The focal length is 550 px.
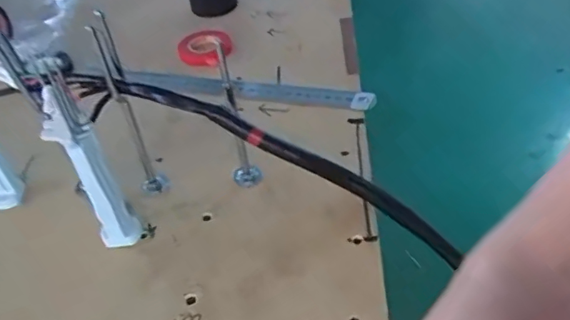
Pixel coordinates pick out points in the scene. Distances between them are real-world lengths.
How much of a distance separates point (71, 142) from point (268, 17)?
380 millimetres

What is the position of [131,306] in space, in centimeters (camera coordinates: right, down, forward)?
(-10.7, 10.2, 38.2)

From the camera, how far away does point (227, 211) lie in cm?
44.4

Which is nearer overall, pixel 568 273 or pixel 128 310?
pixel 568 273

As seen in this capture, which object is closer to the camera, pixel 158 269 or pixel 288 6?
pixel 158 269

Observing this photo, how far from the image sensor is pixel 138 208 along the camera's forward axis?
0.443 m

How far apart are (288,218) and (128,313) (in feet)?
0.443

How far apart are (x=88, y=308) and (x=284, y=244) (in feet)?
0.476

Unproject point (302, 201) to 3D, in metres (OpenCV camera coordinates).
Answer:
(0.014, 0.033, 0.438)

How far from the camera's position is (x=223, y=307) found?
1.227 ft

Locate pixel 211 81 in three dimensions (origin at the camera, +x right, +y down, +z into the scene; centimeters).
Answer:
(-7.8, -8.4, 58.7)

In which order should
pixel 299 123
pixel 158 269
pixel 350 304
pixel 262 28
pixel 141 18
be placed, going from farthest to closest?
pixel 141 18 > pixel 262 28 > pixel 299 123 > pixel 158 269 > pixel 350 304

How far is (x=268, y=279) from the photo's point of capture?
38.7cm

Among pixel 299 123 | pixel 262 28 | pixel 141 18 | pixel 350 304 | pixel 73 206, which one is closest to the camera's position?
pixel 350 304

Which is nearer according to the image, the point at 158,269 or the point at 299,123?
the point at 158,269

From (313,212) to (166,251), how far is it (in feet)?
0.381

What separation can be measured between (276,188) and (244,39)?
256 mm

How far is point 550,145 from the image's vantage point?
161.6 centimetres

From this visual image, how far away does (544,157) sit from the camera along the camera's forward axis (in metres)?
1.598

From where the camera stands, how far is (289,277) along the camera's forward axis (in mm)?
387

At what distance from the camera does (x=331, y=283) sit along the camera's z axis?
379mm

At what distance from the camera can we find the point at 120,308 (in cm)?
38.2

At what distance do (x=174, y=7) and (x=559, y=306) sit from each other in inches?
34.14
